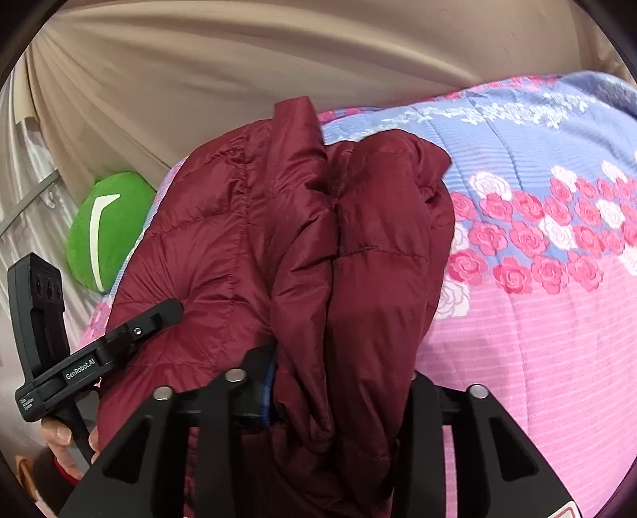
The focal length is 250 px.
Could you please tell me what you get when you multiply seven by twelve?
Seven multiplied by twelve is eighty-four.

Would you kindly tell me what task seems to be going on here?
Handling or folding a jacket

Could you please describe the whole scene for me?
A dark red puffer jacket lies bunched over a pink and blue fabric with a floral pattern, with black gripper parts in front of it. A green object with a white stripe sits to the left, and beige fabric fills the background. Part of a person's hand is visible at the lower left, near a black device labelled GenRobot.AI.

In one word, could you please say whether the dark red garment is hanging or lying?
Lying

What distance separates the green cushion at (x=107, y=231) from the camera? I need it in cm.
45.6 centimetres

